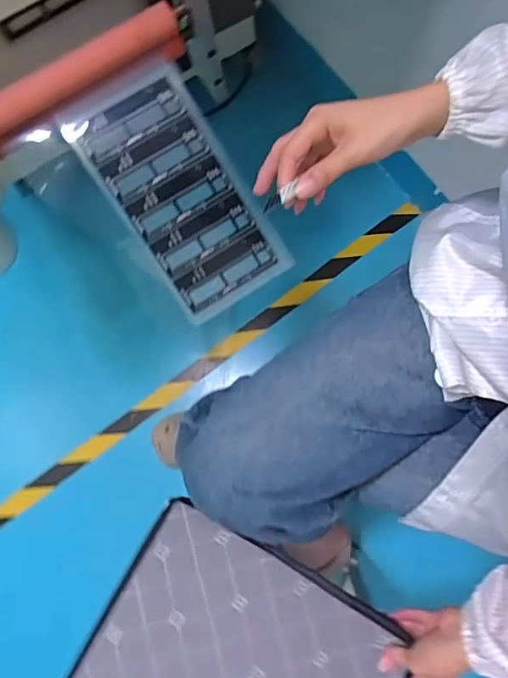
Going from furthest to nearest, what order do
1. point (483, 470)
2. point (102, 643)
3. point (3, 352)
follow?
point (3, 352), point (102, 643), point (483, 470)

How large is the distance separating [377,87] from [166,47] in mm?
556

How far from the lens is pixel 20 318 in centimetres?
107.9

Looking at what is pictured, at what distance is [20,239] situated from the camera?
1.09 m

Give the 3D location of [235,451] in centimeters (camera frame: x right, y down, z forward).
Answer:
(-1.5, 9.7, 48.9)

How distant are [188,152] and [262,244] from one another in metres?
0.10

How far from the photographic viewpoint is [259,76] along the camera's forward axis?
3.647 feet

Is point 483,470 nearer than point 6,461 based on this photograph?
Yes

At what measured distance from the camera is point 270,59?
1082mm

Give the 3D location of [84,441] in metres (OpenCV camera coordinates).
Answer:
(-0.333, 0.196, 1.107)

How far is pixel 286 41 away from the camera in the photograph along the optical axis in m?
1.05

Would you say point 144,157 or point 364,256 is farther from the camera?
point 364,256

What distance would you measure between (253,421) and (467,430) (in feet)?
0.71

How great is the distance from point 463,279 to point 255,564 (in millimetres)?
397

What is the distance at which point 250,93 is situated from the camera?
113.8 cm

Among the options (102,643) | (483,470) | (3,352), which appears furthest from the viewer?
(3,352)

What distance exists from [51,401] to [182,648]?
1.992 feet

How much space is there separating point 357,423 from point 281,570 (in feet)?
0.81

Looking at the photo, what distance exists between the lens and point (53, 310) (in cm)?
107.4

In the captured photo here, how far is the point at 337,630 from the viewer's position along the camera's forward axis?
2.039 feet

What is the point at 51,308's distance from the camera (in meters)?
1.07

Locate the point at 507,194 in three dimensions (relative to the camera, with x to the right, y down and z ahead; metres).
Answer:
(0.169, -0.096, 0.327)

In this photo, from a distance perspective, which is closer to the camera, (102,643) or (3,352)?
(102,643)
